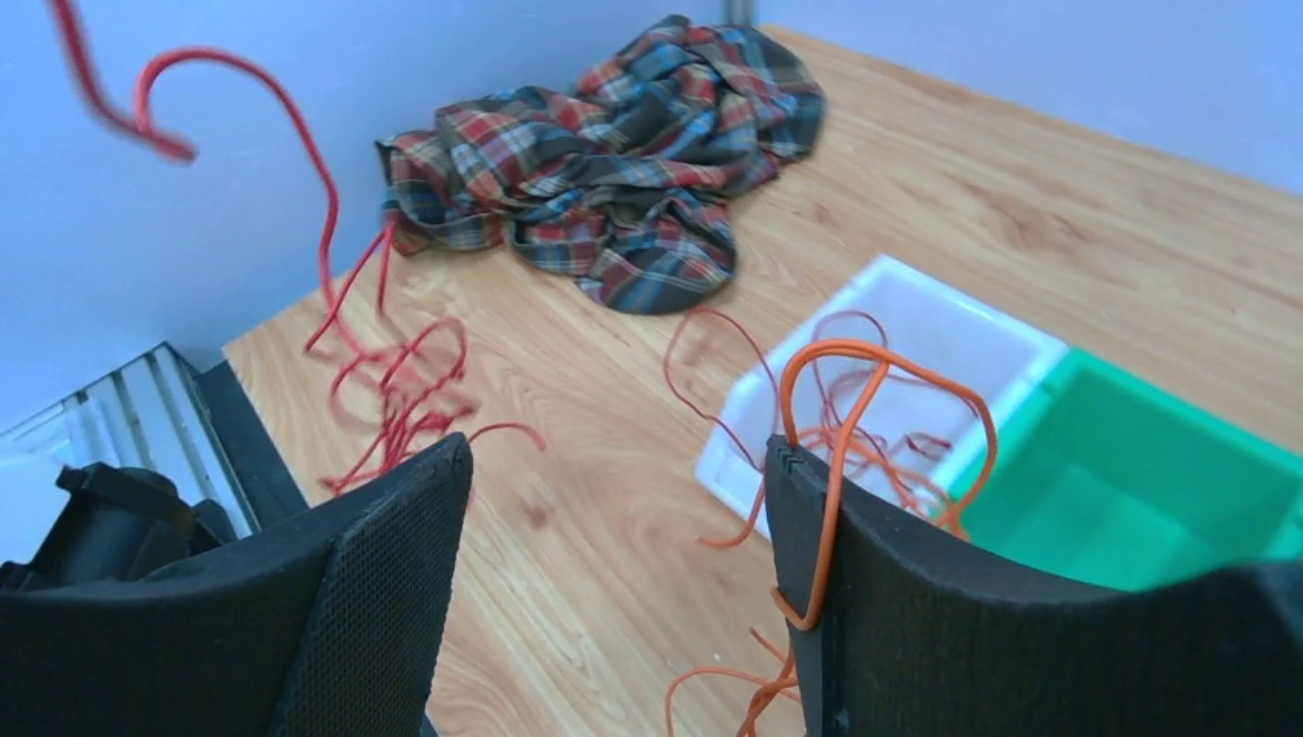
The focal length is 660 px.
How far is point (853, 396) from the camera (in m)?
0.446
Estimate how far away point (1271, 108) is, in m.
0.487
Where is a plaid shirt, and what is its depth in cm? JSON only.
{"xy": [590, 177], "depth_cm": 53.8}
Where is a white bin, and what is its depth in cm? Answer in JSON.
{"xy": [961, 338], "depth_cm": 39.8}
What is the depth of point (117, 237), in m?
0.531
